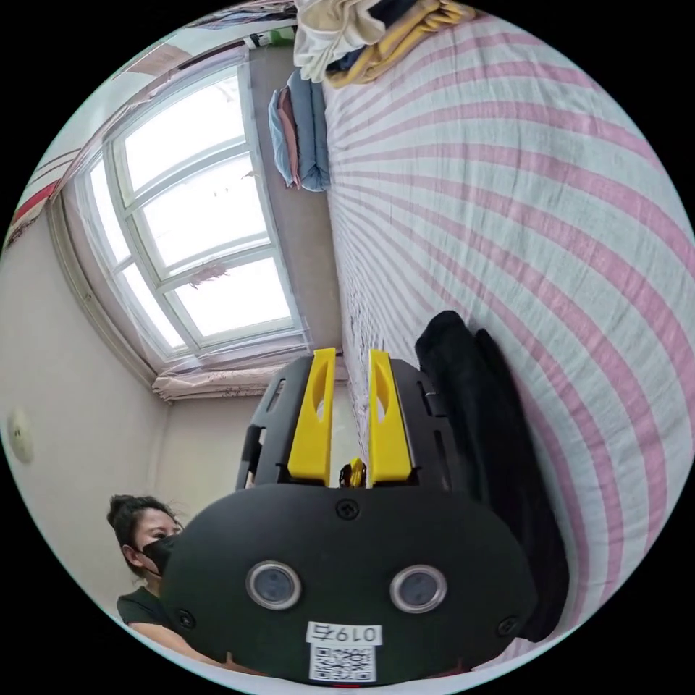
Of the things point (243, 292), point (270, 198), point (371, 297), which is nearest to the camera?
point (371, 297)

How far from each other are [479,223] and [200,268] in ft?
7.930

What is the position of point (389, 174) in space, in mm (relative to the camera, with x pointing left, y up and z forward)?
(-70, 317, 276)

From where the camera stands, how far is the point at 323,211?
134.0 centimetres

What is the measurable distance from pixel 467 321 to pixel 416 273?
12.9cm

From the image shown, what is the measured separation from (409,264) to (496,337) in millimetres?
205

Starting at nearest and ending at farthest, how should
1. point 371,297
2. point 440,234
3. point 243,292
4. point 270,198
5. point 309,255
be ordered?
point 440,234 < point 371,297 < point 270,198 < point 309,255 < point 243,292

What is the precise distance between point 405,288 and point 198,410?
3.205 m

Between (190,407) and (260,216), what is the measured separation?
2.738 meters

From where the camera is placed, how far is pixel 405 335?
40.4 cm

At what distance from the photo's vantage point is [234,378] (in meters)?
2.239

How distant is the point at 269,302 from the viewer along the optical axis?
88.57 inches

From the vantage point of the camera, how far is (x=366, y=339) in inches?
33.50

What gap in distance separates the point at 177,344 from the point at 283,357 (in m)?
1.729

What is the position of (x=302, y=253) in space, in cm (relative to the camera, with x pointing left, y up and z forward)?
(40.3, 84.7, 159.3)

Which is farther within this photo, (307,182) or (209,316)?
(209,316)

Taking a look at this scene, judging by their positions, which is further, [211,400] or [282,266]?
[211,400]

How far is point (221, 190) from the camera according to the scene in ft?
4.029

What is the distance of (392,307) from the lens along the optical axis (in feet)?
1.452

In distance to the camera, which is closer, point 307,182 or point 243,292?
point 307,182

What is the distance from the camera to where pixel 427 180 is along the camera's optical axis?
0.186m

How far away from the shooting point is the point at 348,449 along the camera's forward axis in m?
2.028

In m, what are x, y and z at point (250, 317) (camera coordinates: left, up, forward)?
(1.265, 0.447, 2.366)
